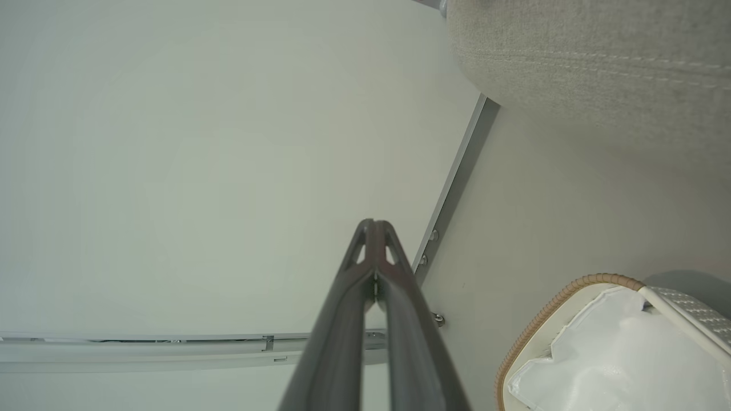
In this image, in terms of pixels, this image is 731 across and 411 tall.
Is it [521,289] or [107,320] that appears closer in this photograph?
[521,289]

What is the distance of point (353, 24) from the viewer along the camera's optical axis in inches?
19.86

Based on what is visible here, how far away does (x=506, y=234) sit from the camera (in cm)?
59.2

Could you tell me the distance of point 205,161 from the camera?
0.580 metres

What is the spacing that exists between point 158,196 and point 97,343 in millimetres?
442

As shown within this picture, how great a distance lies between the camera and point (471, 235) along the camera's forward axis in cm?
70.1

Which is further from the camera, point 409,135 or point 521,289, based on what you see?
point 409,135

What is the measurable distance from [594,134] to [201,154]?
2.057 ft

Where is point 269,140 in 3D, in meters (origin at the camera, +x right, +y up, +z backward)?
(-0.200, 0.135, -0.588)

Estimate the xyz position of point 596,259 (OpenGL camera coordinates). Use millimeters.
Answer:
(344, -81, -408)

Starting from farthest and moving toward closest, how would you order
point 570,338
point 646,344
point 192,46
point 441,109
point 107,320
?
point 107,320 → point 441,109 → point 192,46 → point 570,338 → point 646,344

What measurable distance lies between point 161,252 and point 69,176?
236 mm

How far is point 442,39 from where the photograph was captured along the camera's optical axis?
0.535 meters

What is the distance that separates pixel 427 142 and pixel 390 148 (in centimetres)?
8.5

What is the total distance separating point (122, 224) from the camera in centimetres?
60.3

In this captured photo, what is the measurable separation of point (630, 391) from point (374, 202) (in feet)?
1.754

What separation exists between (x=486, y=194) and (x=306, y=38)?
20.03 inches

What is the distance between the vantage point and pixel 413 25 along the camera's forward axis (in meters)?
0.515

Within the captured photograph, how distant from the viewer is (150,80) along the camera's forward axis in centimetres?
48.7

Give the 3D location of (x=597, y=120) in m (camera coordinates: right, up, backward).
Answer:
(0.157, 0.057, -0.185)

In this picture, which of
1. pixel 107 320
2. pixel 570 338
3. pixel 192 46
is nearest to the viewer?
pixel 570 338

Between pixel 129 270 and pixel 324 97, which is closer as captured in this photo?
pixel 324 97

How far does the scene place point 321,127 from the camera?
591mm
